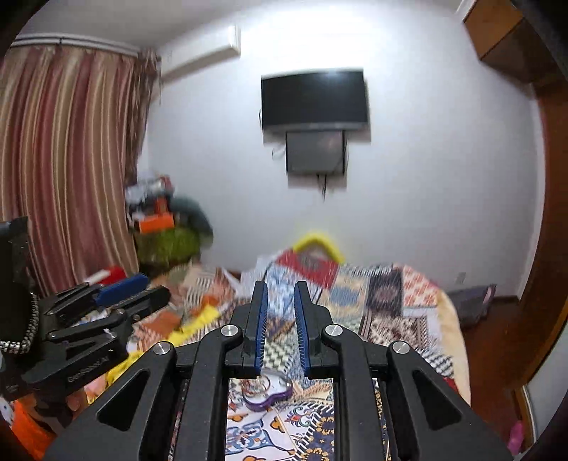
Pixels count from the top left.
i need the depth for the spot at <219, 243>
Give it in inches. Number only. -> 74.3
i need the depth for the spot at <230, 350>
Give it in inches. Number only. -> 2.8
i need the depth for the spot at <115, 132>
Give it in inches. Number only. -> 56.4
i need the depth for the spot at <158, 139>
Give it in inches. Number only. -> 71.7
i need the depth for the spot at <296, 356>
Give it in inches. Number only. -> 17.9
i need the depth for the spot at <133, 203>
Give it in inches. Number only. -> 62.1
